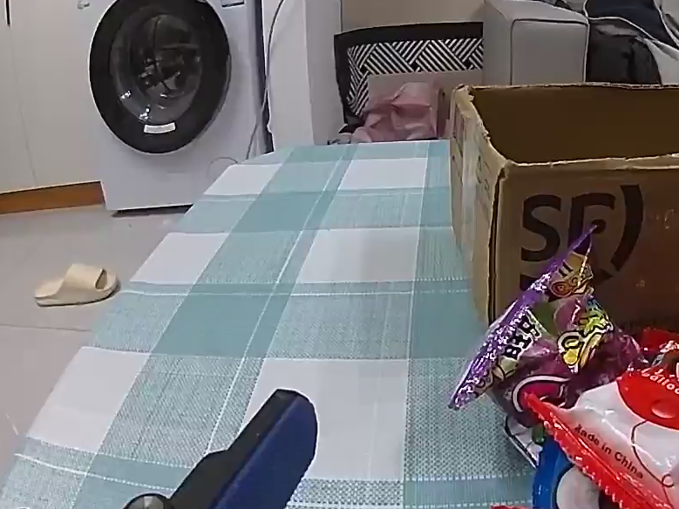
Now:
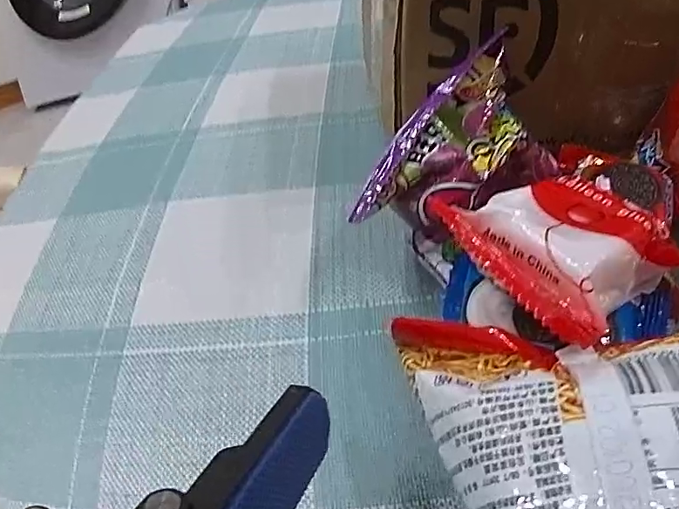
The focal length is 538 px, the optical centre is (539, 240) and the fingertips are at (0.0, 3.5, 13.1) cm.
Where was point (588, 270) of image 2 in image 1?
[669, 467]
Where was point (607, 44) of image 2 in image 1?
out of view
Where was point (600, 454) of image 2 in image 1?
out of view
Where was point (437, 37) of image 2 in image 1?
[529, 232]
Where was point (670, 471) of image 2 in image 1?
out of view
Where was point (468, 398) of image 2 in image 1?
out of view
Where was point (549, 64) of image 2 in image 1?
[633, 254]
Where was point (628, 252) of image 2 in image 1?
out of view
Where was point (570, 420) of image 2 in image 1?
out of view
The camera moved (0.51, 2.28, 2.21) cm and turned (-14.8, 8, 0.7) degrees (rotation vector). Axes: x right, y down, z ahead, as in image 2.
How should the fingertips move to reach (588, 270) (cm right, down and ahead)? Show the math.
Match in image 1: (669, 467)
Lens distortion: too large to triangulate
Depth ≈ 18.1 cm
Right of the camera = (x - centre x) · depth / focal length = (588 - 539) · 18.1 / 538 = 1.6 cm
Down from the camera = (y - centre y) · depth / focal length = (270 - 240) · 18.1 / 538 = 1.0 cm
Offset = (right, down, depth) - fingertips = (1.6, 1.0, 18.1) - (0.0, 3.5, 13.1) = (1.6, -2.5, 5.0) cm
If I closed now, would that point be between the fingertips? no
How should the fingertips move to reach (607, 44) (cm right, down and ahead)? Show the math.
Match in image 1: out of view, so can't triangulate
Depth ≈ 26.9 cm
Right of the camera ≈ 3.6 cm
Down from the camera ≈ -10.4 cm
Offset = (right, down, depth) - fingertips = (3.6, -10.4, 26.9) - (0.0, 3.5, 13.1) = (3.6, -13.9, 13.8) cm
If I closed now, would that point be between the fingertips? no
